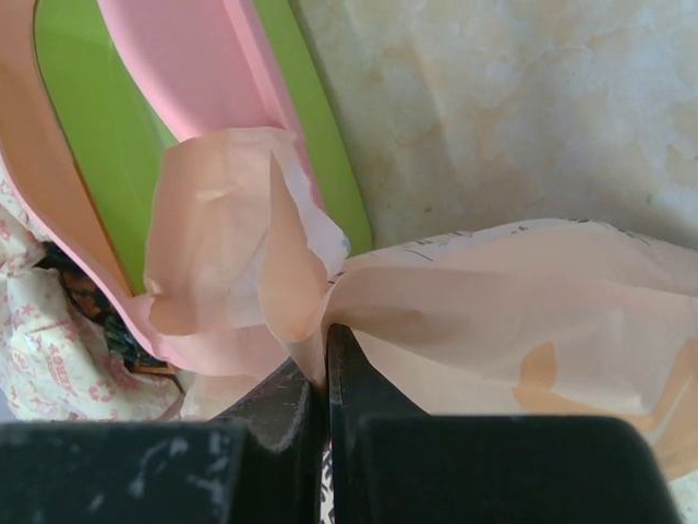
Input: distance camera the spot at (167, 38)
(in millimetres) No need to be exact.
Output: Approx. 241 millimetres.
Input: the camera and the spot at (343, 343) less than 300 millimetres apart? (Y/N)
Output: Y.
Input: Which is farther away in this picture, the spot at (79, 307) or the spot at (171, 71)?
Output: The spot at (79, 307).
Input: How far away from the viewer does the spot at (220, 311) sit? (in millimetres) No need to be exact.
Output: Approx. 191 millimetres.
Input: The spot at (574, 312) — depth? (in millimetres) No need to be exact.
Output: Approx. 188 millimetres.
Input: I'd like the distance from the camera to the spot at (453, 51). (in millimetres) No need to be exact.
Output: Approx. 285 millimetres.
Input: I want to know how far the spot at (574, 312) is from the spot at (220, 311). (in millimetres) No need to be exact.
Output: Approx. 142 millimetres.
